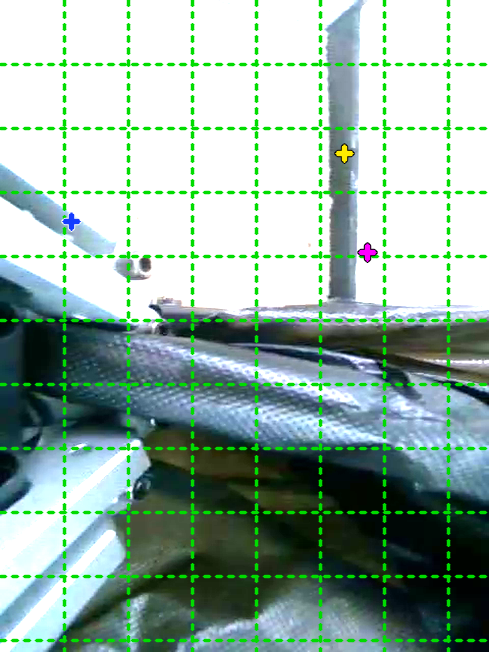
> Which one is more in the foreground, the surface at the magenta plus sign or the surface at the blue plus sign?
surface at the blue plus sign
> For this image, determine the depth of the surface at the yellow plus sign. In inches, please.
20.7
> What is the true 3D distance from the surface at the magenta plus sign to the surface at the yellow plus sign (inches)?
6.5
